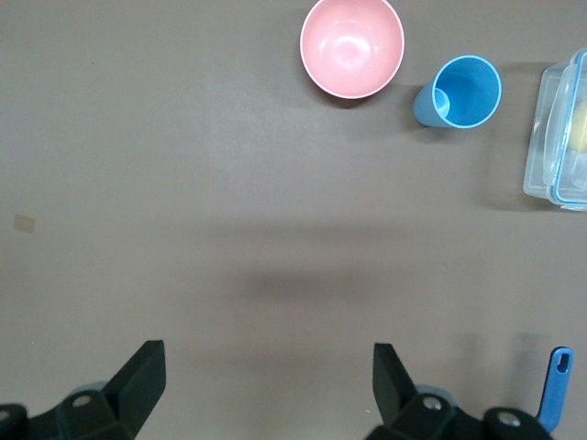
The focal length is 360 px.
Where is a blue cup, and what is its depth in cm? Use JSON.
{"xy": [461, 96], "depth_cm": 48.6}
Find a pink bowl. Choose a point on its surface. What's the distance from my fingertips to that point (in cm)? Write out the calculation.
Where the fingertips would meet: pixel (272, 350), depth: about 16.4 cm
Pink bowl: pixel (351, 41), depth: about 48.8 cm
Forward = object depth - fingertip depth = 48.8 - 16.4 = 32.4 cm
Right of the fingertips: about 8.8 cm
Down from the fingertips: about -30.9 cm
Straight-line distance = sqrt(forward^2 + right^2 + down^2) = sqrt(32.4^2 + 8.8^2 + (-30.9)^2) = 45.6 cm
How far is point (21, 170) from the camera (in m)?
0.52
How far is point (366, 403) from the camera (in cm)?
59.3
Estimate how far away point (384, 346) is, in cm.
14.0
